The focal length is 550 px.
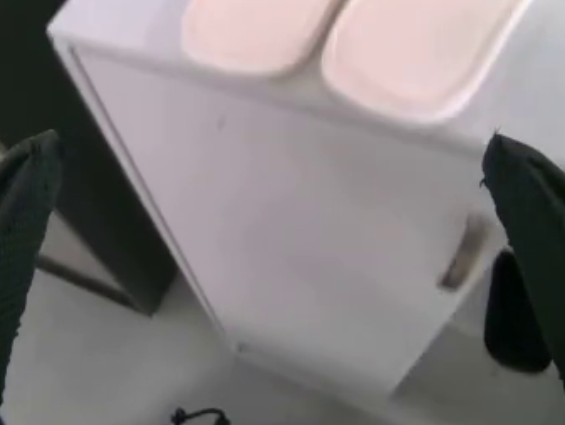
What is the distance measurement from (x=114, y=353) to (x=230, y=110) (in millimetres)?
921

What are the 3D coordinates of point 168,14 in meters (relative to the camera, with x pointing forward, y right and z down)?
(0.319, -0.069, -0.119)

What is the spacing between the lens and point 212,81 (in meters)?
0.300

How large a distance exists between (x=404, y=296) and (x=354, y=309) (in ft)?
0.321

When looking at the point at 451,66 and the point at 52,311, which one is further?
the point at 52,311

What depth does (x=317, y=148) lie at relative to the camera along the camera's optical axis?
0.320 meters

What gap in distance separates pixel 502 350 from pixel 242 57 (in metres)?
0.531

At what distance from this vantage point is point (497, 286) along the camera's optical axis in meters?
0.703

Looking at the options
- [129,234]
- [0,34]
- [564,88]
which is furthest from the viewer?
[129,234]

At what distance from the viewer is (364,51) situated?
0.297 metres

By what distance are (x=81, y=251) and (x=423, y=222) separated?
643 mm

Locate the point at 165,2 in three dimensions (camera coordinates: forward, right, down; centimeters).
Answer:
(32.4, -7.2, -12.8)

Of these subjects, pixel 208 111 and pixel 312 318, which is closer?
pixel 208 111

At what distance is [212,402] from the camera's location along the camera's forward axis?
3.515ft

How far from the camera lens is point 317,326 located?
69.5cm

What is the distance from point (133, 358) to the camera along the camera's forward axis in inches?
43.65

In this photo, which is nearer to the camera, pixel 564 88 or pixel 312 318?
pixel 564 88

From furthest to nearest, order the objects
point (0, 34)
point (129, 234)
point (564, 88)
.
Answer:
point (129, 234) → point (0, 34) → point (564, 88)

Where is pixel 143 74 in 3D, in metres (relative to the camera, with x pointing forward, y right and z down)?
(0.317, -0.083, -0.082)

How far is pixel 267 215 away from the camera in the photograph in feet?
1.432

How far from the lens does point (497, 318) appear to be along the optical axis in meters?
0.698

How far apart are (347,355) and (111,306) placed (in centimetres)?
57.9

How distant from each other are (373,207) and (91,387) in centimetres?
92.1
